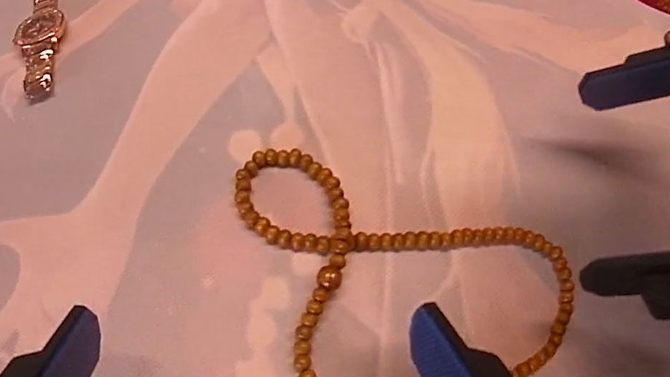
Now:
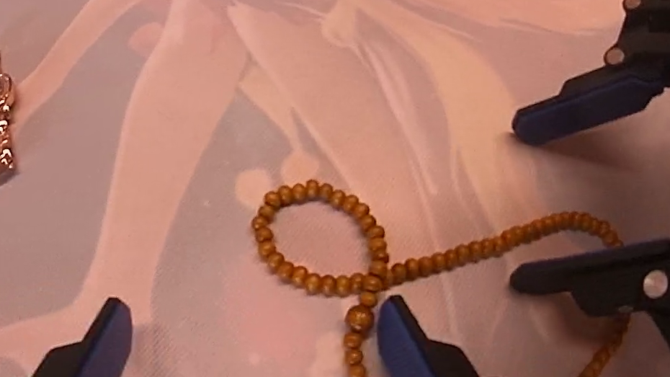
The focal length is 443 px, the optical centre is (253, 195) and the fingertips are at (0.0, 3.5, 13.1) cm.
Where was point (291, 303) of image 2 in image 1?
[249, 245]
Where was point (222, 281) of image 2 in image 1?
[198, 215]
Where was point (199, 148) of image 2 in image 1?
[208, 104]
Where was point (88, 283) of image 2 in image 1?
[91, 196]
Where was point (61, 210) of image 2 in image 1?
[82, 132]
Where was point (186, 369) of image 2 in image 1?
[150, 277]
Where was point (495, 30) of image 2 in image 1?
[504, 55]
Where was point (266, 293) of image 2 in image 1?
[232, 233]
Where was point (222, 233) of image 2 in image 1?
[209, 177]
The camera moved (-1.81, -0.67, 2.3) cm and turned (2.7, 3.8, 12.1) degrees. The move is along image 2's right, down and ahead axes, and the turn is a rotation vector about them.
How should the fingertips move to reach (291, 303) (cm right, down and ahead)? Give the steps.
Match in image 1: (249, 245)
Lens distortion: small
Without the rotation = (249, 245) rotated by (-2.7, -3.8, -12.1) degrees = (233, 269)
Shift in x = 233 - 291 = -58 px
Pixels from centre = 233 - 253 = -20 px
Depth = (focal length * move right - pixels from centre * move ahead) / shift = (443 * (-1.81) - (-20) * 2.3) / (-58) = (-801.83 - (-46)) / (-58) = -755.83 / (-58) = 13.0 cm
Right of the camera = (x - centre x) * depth / focal length = (291 - 253) * 13.0 / 443 = 1.1 cm
Down from the camera = (y - centre y) * depth / focal length = (303 - 195) * 13.0 / 443 = 3.2 cm
Offset = (right, down, depth) - fingertips = (1.1, 3.2, 13.0) - (0.0, 3.5, 13.1) = (1.1, -0.3, -0.1) cm
Between the fingers? yes
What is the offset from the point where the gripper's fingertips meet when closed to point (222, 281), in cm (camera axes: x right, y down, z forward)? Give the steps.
Match in image 1: (198, 215)
Lens distortion: small
Without the rotation = (198, 215) rotated by (-2.7, -3.8, -12.1) degrees = (176, 251)
Shift in x = 176 - 222 = -46 px
Pixels from centre = 176 - 253 = -77 px
Depth = (focal length * move right - pixels from centre * move ahead) / shift = (443 * (-1.81) - (-77) * 2.3) / (-46) = (-801.83 - (-177.1)) / (-46) = -624.73 / (-46) = 13.6 cm
Right of the camera = (x - centre x) * depth / focal length = (222 - 253) * 13.6 / 443 = -1.0 cm
Down from the camera = (y - centre y) * depth / focal length = (281 - 195) * 13.6 / 443 = 2.6 cm
Offset = (right, down, depth) - fingertips = (-1.0, 2.6, 13.6) - (0.0, 3.5, 13.1) = (-1.0, -0.9, 0.5) cm
Between the fingers? maybe
